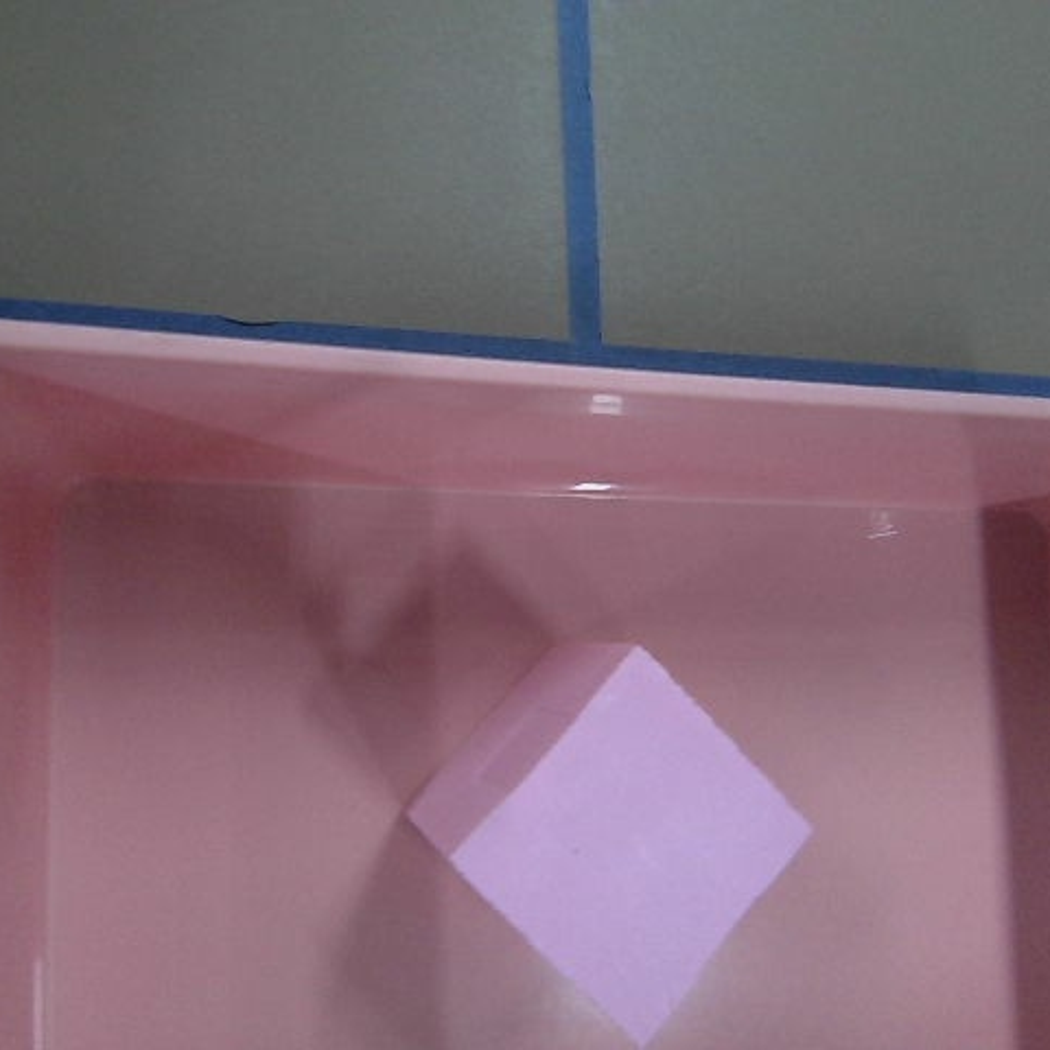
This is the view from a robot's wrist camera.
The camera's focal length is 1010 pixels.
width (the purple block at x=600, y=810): 8 cm
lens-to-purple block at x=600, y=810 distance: 23 cm
